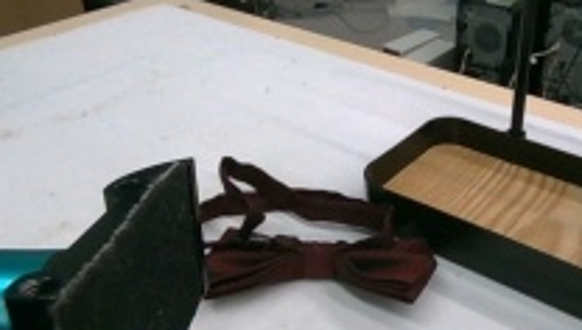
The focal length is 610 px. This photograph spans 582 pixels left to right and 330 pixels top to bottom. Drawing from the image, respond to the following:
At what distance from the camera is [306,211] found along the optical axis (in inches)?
14.02

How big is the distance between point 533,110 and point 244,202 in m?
0.273

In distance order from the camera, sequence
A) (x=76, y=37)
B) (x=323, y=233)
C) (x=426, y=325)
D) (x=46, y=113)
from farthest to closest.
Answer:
(x=76, y=37) > (x=46, y=113) > (x=323, y=233) > (x=426, y=325)

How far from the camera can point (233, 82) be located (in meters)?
0.540

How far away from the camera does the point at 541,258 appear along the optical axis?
0.276 m

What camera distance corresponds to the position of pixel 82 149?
1.501 ft

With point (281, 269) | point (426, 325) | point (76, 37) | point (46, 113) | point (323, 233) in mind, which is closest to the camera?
point (426, 325)

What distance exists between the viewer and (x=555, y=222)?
0.324m

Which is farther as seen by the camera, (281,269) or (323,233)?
(323,233)

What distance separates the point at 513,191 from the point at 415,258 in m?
0.098

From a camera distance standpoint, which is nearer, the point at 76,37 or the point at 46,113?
the point at 46,113

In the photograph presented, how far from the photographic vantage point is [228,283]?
30.3cm

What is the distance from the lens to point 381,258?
29.9 centimetres

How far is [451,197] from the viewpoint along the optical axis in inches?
13.92

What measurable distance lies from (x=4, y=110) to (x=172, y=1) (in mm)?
340

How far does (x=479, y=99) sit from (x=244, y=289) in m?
0.276

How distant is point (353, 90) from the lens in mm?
508

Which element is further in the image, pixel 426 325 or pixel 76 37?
pixel 76 37

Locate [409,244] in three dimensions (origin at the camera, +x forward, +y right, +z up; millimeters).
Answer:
(318, 64, -42)

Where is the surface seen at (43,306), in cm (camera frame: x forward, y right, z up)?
(6.2, -2.3, -1.3)

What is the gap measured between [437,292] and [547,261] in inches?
2.25

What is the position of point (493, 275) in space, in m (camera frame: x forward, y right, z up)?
(0.302, 0.105, -0.057)

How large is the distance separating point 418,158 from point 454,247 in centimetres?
9.2
